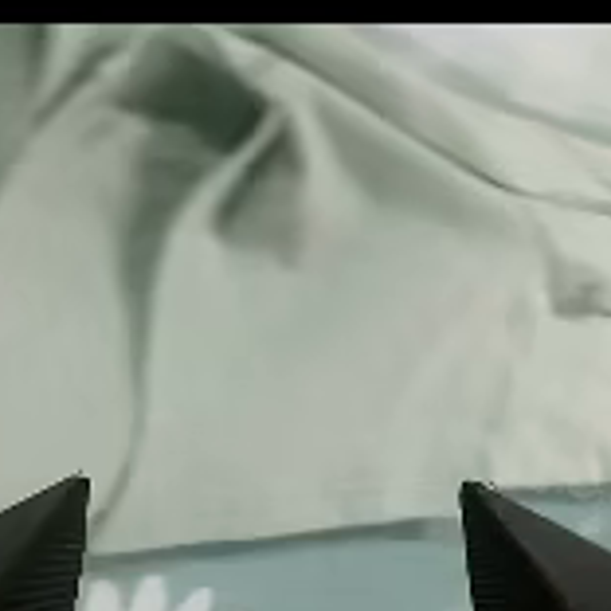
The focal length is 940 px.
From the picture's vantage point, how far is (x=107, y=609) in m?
0.30

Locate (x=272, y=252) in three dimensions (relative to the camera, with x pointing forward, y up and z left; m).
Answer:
(0.335, 0.019, 0.012)

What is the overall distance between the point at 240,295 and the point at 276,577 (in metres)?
0.11

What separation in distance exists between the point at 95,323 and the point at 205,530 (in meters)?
0.09

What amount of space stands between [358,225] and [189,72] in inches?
3.51

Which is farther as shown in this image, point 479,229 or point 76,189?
point 479,229

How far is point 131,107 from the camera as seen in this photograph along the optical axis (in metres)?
0.29

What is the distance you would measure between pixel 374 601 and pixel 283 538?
5.9 cm

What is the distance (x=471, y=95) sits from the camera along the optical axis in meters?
0.39

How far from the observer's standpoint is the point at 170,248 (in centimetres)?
30.7

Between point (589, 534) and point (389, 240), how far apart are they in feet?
0.67

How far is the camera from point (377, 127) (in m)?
0.36

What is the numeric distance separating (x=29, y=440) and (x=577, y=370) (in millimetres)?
271

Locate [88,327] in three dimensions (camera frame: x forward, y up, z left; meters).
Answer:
(0.291, -0.007, 0.067)

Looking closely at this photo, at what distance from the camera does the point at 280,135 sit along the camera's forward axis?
33.1 centimetres

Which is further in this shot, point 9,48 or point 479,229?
point 479,229

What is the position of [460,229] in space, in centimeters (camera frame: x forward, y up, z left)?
(39.2, 3.1, -6.4)

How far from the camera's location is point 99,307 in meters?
0.29

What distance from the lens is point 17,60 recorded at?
271mm

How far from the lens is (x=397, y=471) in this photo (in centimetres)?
38.3

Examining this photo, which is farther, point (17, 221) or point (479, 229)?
point (479, 229)
